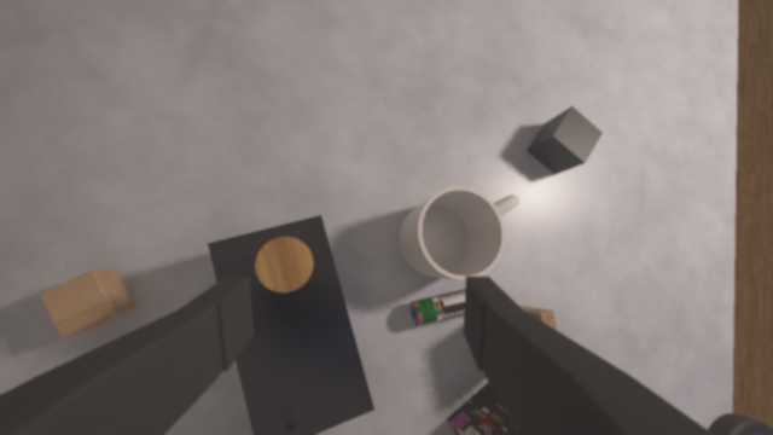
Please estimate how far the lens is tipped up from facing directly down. Roughly 16 deg
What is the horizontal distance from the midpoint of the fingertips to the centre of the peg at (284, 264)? Roughly 3 centimeters
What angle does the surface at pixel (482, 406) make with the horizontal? Roughly 90 deg
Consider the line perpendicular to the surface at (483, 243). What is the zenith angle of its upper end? Roughly 89 deg
